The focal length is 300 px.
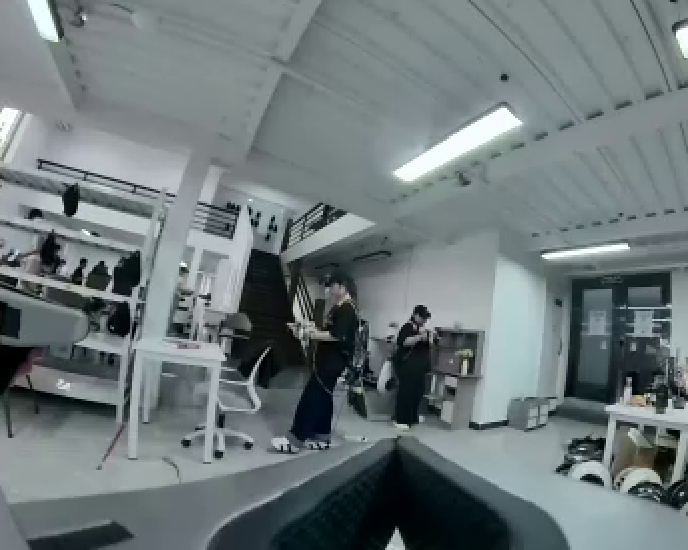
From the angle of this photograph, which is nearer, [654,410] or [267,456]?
[654,410]

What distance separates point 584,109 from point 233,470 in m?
3.612

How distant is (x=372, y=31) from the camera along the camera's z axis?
65.01 inches

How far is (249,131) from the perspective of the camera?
272.7 centimetres

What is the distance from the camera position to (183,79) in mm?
2340

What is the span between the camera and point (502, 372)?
3.606 meters

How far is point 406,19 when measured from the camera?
150.4 cm

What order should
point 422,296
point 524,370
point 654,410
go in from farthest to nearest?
point 422,296 → point 524,370 → point 654,410

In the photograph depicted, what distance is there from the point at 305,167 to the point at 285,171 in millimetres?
263

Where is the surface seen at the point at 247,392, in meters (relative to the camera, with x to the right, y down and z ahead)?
(-0.737, 0.862, 2.175)

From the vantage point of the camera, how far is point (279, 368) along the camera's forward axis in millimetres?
2353

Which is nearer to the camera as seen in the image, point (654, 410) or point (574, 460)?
point (654, 410)

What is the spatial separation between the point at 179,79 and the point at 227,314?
3362 millimetres

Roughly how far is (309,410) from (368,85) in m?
2.611

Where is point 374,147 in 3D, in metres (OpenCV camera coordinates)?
(0.274, -1.279, 2.920)

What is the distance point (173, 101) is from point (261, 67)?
3.811ft

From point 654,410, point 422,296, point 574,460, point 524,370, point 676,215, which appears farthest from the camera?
point 422,296

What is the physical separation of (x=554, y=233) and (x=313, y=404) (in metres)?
3.955

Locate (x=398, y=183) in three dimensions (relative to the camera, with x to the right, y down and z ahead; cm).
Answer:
(62.7, -110.1, 352.1)

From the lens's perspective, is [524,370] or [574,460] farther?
[524,370]

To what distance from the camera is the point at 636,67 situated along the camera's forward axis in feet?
3.791

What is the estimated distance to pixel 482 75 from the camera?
5.741 feet

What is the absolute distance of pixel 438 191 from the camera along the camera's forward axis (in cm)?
326.1
